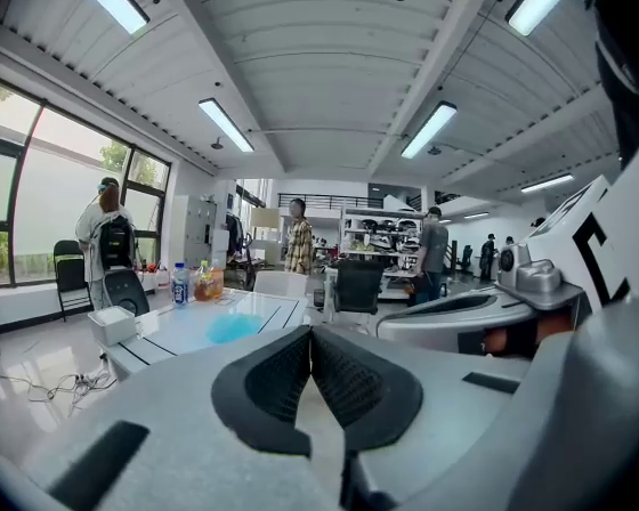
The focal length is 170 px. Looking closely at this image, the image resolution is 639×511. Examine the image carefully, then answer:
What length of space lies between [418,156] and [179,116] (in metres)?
4.22

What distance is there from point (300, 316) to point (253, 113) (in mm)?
2415

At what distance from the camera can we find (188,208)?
266.2 cm

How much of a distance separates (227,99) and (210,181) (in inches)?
107.52

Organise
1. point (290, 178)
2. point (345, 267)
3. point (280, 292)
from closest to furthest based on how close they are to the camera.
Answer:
point (280, 292) < point (345, 267) < point (290, 178)

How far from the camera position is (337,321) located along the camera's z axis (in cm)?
253.9

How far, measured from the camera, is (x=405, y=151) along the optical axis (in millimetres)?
2144

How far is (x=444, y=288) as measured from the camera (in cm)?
250.1

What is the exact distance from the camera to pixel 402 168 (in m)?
3.38

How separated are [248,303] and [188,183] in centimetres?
373.0

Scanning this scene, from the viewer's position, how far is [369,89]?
1.43 m

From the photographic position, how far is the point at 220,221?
12.444 ft

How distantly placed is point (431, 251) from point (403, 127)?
1678 millimetres

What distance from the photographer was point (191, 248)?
284.6 centimetres

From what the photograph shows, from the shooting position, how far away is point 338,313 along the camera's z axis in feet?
9.31

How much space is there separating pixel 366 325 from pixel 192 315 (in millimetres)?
2335

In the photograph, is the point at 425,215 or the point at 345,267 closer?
the point at 345,267

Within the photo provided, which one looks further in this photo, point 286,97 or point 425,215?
point 425,215

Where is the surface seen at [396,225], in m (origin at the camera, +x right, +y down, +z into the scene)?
(1.629, -0.619, 3.448)

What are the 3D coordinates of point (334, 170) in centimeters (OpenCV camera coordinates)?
(37.4, -196.2, 369.7)

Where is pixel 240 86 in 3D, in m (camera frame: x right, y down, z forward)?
(-0.838, -1.825, 1.241)

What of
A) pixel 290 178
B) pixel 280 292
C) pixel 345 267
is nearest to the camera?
pixel 280 292

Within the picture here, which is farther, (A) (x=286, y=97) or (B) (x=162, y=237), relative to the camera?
(B) (x=162, y=237)
